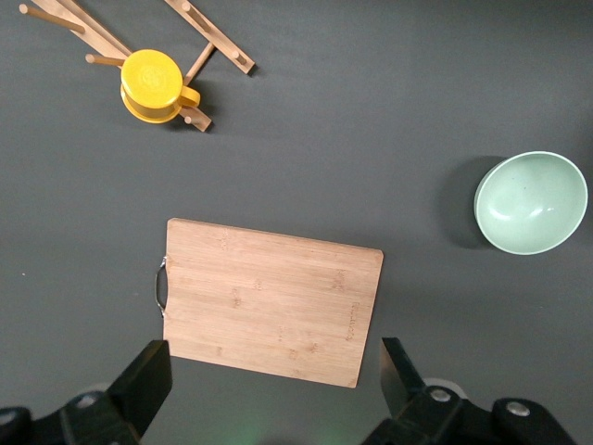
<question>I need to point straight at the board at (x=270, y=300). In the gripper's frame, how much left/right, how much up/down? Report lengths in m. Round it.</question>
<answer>Left by 0.04 m, down by 0.09 m</answer>
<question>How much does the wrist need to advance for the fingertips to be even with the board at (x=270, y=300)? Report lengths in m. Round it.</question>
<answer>~0.39 m</answer>
